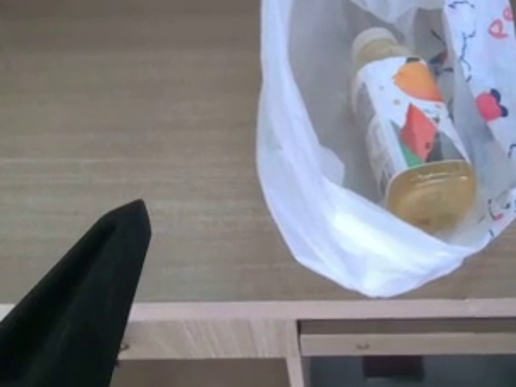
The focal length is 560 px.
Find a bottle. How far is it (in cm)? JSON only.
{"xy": [423, 172], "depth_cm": 37.4}
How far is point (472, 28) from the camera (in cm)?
44.1
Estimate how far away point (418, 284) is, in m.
0.357
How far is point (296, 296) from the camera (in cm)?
39.3
